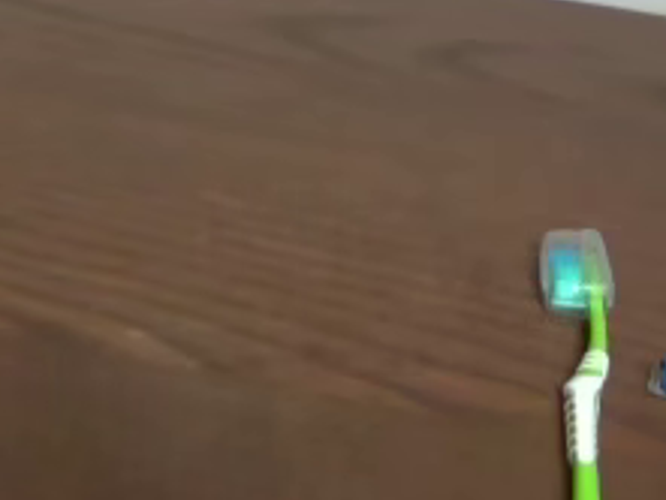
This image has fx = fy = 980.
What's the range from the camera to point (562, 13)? approx. 59.4 cm
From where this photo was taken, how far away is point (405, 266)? approx. 38.3 cm
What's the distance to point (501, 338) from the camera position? approx. 36.1 cm
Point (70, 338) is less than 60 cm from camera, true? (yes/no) yes
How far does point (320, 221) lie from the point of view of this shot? approx. 39.6 cm
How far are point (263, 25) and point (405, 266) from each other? approx. 19.6 cm
